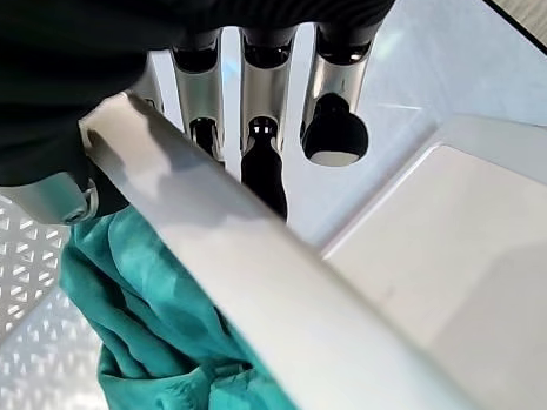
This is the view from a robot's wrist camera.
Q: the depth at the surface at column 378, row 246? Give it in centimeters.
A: ~38.8cm
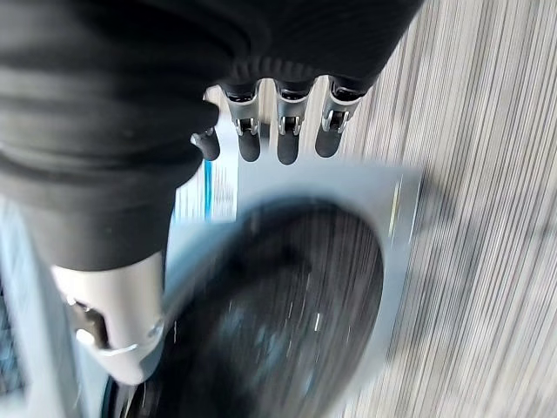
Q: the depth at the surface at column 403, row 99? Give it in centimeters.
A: ~64.7cm
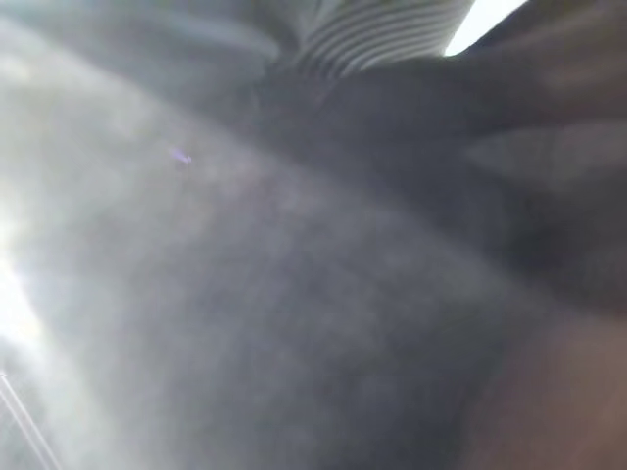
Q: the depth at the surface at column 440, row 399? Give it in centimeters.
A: ~6.6cm
